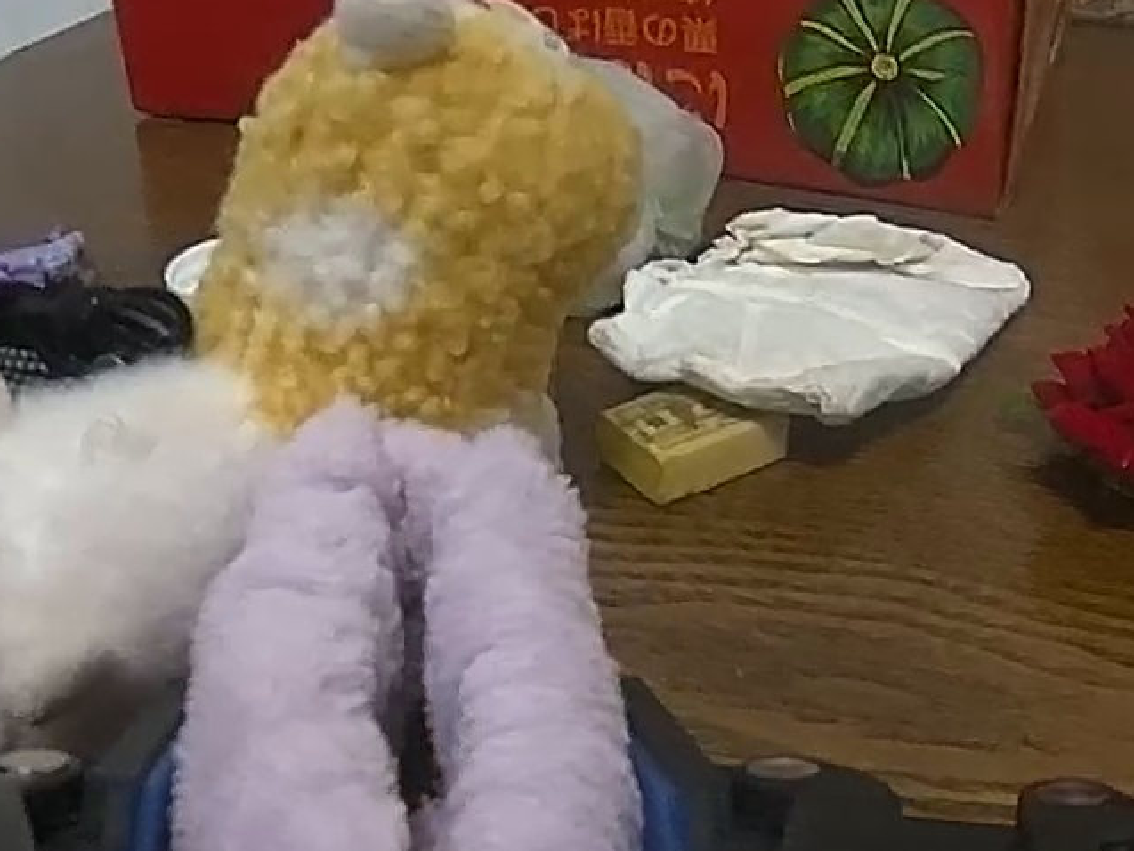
[request] In the robot's view, is the yellow plush at pixel (438, 177) wider than 9 cm?
[reply] No
[request] Which horizontal direction does the small yellow block at pixel (666, 442) take toward the yellow plush at pixel (438, 177) in this image, right or left?
[reply] left
[request] Using the small yellow block at pixel (666, 442) as the baseline, is the white plush at pixel (43, 554) closer to the camera or farther from it?
[reply] closer
[request] Relative to the yellow plush at pixel (438, 177), is the white plush at pixel (43, 554) up or down in the image?
[reply] down
